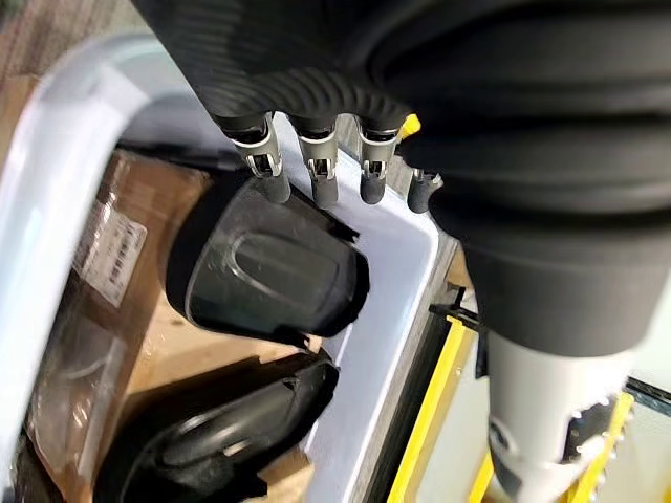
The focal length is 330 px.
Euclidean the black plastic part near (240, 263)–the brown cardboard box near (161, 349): 0.100m
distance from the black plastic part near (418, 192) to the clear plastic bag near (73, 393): 0.345m
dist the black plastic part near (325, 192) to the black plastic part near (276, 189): 0.027m
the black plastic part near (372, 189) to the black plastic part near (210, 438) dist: 0.297m
